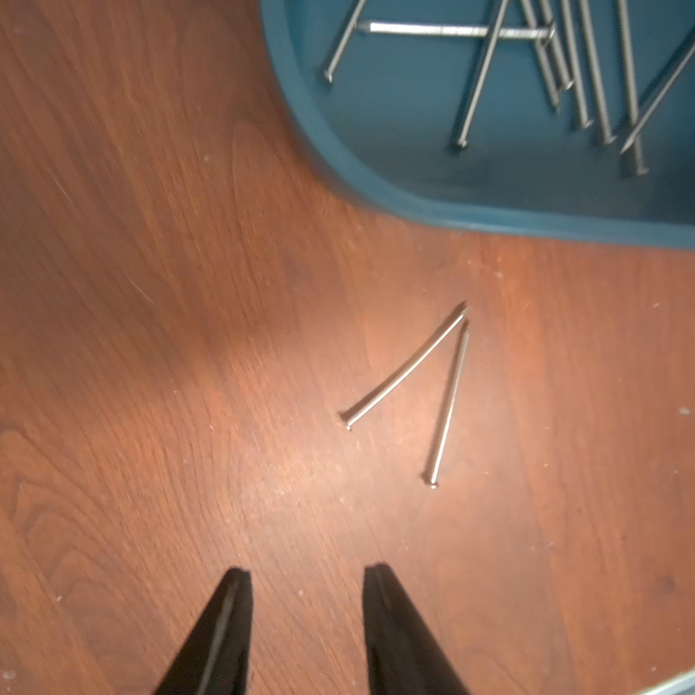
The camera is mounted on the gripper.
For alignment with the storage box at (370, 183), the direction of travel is right.
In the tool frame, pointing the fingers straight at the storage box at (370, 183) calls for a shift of 14 mm right and 79 mm up.
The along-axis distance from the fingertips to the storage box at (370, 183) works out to 39 mm.
